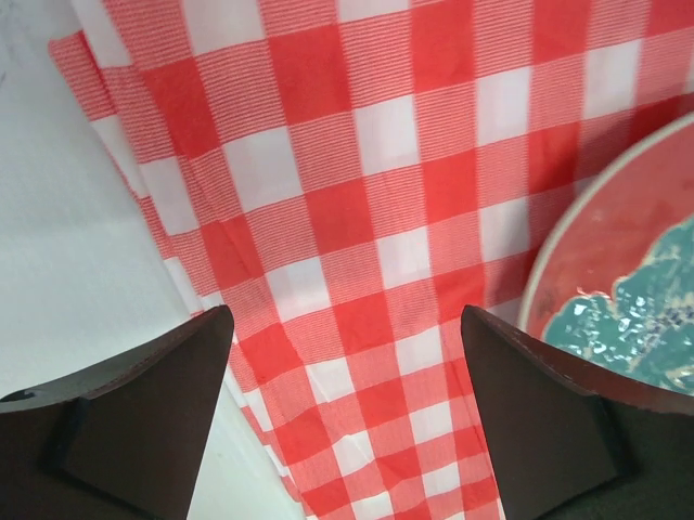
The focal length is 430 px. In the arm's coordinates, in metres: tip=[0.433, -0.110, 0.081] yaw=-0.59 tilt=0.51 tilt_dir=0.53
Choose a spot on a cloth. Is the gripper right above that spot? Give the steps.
Cloth: at (350, 170)
Spot straight below the gripper: (315, 249)
Offset right in the picture ~ 0.017 m
Offset up in the picture ~ 0.038 m
Picture right, in the arm's axes = (cos(yaw), sin(yaw)) = (cos(-0.59), sin(-0.59)) = (0.831, -0.556)
Picture up, in the arm's axes = (-sin(yaw), cos(yaw)) = (0.556, 0.831)
Move = offset right * picture right + offset up * picture up = 0.017 * (0.831, -0.556) + 0.038 * (0.556, 0.831) = (0.035, 0.022) m
Goal = tip + move = (0.433, -0.110) + (0.035, 0.022) = (0.468, -0.088) m
Length of the move = sqrt(0.035**2 + 0.022**2) = 0.041 m
Lined up (within 0.02 m)? 0.041 >= 0.02, so no
